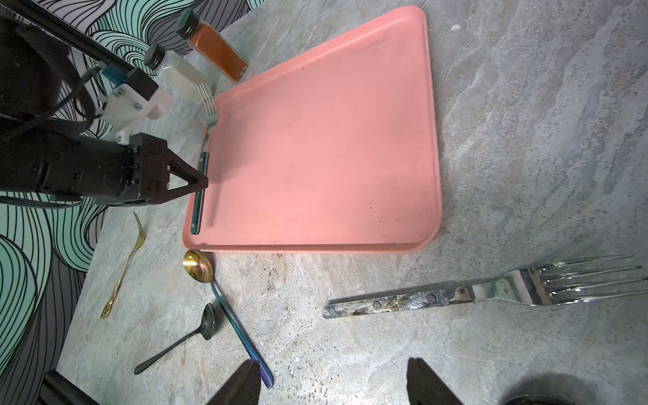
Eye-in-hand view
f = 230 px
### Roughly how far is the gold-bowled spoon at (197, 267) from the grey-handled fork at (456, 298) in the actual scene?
Just about 30.7cm.

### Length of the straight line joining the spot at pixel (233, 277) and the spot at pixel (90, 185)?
It comes to 16.9cm.

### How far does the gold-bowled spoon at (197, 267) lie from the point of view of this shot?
30.7cm from the camera.

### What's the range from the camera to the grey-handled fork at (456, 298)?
Estimated at 17.9cm.

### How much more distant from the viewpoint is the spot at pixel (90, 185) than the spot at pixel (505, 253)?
The spot at pixel (90, 185) is farther by 5.1cm.

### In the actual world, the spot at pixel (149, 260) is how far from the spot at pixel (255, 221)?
Roughly 26.6cm in a straight line.

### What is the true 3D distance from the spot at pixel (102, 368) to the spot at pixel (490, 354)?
Best guess: 63.1cm.

